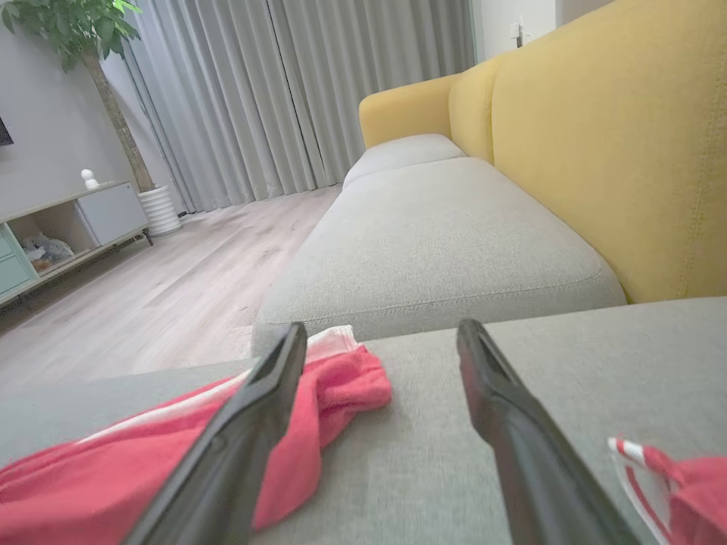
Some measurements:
Need the closer of point (707, 207) and point (540, 351) to the camera. -> Point (540, 351)
Between point (139, 447) and point (94, 344), which is nearer the lens? -> Point (139, 447)
Where along the depth axis is point (54, 174), counting from the camera? No need to be exact. Say it as you would aloud. -> Two hundred fifty-four centimetres
How much distance separates the camera from point (722, 110)? No need to be exact. Say it as you would aloud. -> Thirty-six centimetres
Tell me if point (223, 174) is beyond 800 centimetres from the camera. Answer yes or no. -> No
If you stretched a string from point (139, 447) straight to point (54, 174), how long would it be? No need to be exact. Say it as you would aloud. -> Three hundred nine centimetres
